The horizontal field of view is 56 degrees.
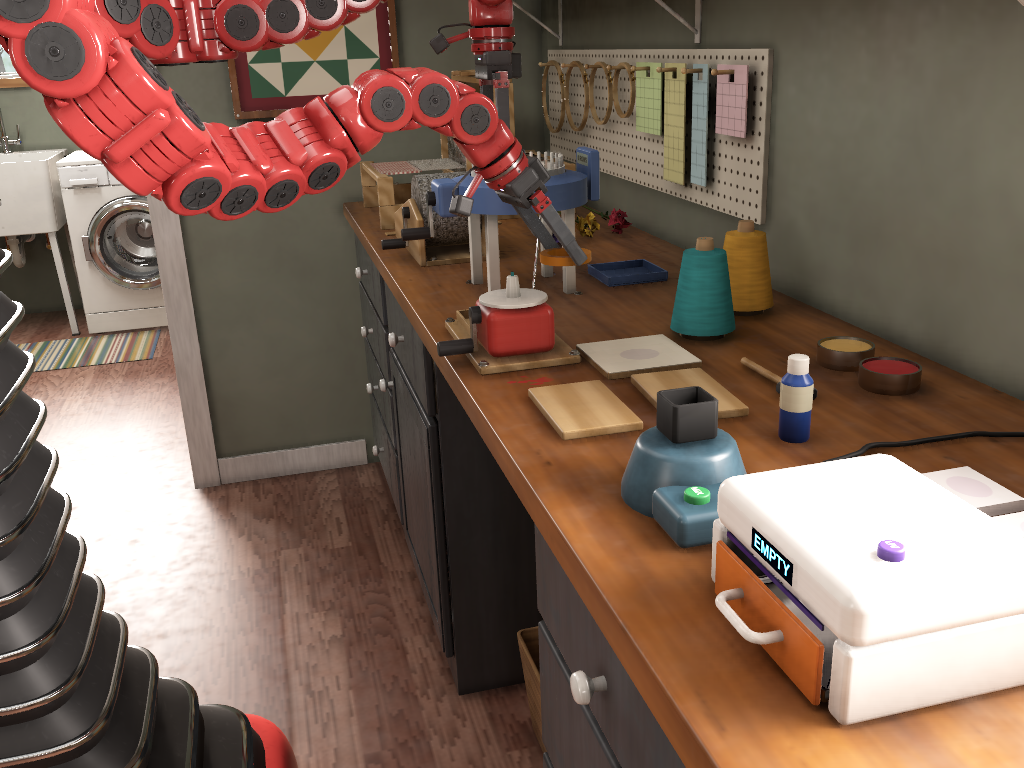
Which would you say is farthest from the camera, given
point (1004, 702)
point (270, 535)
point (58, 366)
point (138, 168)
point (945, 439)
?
point (58, 366)

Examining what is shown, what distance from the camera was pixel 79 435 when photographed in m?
3.547

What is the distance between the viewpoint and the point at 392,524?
2791 mm

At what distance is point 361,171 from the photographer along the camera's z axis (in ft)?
9.085

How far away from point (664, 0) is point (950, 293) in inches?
41.54

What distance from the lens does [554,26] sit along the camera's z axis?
2784 mm

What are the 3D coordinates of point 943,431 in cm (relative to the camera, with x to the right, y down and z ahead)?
(49.4, 5.4, 110.8)

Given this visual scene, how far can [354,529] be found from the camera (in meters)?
2.771

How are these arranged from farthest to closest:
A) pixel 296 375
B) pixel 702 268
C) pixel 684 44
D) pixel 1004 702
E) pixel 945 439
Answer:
pixel 296 375
pixel 684 44
pixel 702 268
pixel 945 439
pixel 1004 702

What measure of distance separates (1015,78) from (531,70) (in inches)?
77.45

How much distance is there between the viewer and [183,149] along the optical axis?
1009mm

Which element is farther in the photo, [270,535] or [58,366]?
[58,366]

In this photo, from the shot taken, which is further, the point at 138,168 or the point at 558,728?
the point at 558,728

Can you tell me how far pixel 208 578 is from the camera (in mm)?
2546

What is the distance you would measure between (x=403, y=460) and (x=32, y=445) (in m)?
1.181

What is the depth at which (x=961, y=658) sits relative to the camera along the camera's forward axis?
0.653m

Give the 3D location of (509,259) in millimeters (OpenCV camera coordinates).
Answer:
(-5, -266, 2069)

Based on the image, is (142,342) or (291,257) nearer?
(291,257)

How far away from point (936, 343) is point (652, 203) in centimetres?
101.3

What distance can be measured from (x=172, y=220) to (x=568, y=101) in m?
1.184

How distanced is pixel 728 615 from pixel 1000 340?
70.8cm

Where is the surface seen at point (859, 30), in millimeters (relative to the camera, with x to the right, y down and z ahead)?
(508, -517, 1416)

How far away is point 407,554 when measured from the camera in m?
2.623
